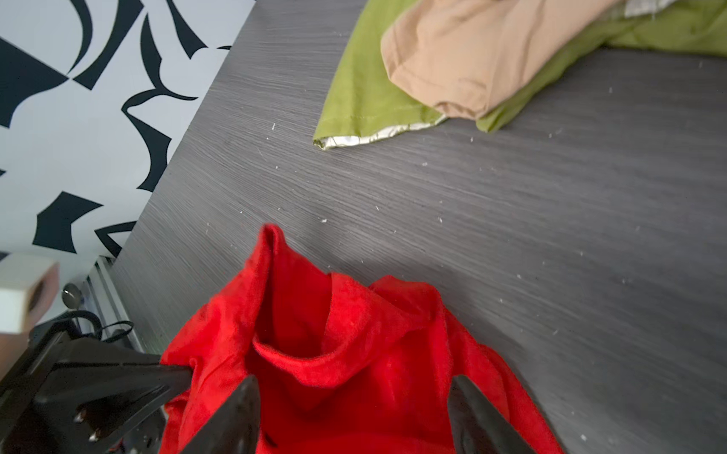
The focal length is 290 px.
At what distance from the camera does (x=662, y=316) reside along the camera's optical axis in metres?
0.158

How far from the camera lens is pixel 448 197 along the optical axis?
0.237 m

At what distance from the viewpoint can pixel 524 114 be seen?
227 mm

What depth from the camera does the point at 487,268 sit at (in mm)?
207

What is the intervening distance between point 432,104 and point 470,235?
112 mm

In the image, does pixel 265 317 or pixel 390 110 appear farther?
pixel 390 110

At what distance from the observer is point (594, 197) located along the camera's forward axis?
0.619 feet

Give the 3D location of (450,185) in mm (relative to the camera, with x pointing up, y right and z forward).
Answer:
(32, 72, 239)

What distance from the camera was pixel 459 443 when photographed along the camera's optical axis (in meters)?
0.067

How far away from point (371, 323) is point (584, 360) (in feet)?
0.413

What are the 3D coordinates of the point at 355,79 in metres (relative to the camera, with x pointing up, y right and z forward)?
(0.145, -0.009, 0.301)

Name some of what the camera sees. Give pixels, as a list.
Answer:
- cloth [320, 321]

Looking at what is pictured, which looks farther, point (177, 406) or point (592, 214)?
point (177, 406)

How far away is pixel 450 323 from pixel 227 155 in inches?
15.28

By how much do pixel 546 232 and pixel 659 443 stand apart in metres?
0.111

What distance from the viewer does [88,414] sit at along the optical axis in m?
0.196

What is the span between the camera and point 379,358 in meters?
0.173

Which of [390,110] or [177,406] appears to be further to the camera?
[390,110]
